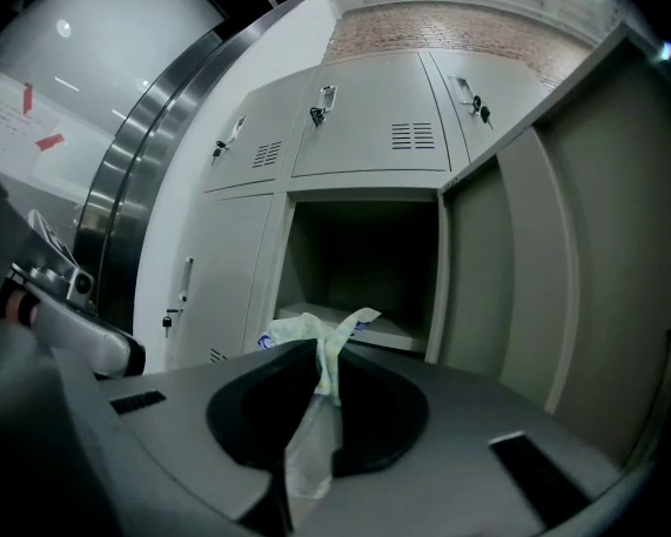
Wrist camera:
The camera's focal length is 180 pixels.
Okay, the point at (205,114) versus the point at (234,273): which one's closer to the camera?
point at (234,273)

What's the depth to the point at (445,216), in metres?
0.202

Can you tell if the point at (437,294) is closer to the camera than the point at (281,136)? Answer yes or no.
Yes

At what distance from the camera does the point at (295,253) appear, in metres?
0.403

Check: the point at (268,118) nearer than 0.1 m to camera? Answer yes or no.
No

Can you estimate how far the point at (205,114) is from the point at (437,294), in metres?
0.755

